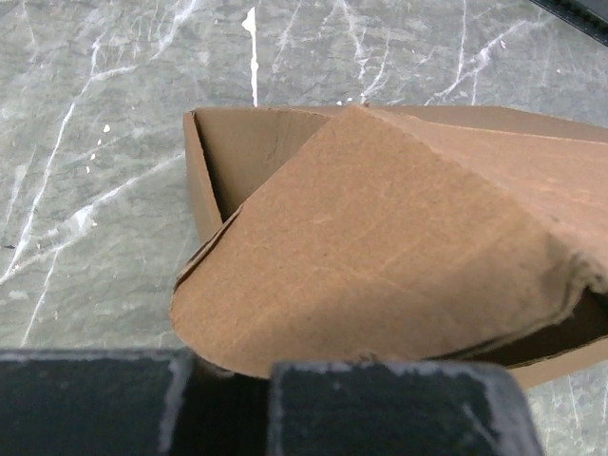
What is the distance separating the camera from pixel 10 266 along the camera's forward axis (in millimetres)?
235

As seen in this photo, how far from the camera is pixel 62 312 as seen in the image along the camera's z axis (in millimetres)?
240

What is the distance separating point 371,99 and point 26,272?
0.28m

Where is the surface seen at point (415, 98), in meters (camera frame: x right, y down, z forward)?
(0.098, -0.114, 0.360)

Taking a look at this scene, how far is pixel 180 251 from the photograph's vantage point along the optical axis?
27.0cm

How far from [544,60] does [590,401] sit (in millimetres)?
344

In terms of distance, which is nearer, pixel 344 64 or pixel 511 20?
pixel 344 64

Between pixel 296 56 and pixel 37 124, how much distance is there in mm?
189

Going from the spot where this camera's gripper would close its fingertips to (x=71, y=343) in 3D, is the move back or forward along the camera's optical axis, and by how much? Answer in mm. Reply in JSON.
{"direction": "forward", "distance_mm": 90}

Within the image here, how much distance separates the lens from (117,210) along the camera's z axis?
260mm

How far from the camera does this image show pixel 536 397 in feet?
1.16

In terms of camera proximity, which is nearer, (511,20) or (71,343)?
(71,343)

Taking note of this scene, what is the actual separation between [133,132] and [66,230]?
76 mm

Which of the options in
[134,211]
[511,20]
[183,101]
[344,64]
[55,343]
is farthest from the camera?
[511,20]

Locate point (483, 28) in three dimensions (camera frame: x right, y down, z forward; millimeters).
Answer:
(178, -198, 405)

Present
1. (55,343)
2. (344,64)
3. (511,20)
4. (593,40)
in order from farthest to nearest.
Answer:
(593,40)
(511,20)
(344,64)
(55,343)

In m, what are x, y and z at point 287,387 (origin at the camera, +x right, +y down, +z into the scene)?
(-0.001, 0.013, 0.032)

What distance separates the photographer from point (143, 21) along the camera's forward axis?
286 mm

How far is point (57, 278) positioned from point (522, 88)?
17.24 inches

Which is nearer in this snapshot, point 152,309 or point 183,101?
point 152,309

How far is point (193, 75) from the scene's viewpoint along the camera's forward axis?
0.29 metres

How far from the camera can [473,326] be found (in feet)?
0.20

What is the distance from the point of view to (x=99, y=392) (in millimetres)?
32

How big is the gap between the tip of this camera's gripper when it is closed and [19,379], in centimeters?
11.8

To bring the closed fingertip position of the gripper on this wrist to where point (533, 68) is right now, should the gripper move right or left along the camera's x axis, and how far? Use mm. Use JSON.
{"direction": "right", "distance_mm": 244}

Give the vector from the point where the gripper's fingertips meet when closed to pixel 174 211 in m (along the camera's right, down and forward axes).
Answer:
(-0.080, -0.029, 0.123)

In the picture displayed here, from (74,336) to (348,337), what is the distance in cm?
22.7
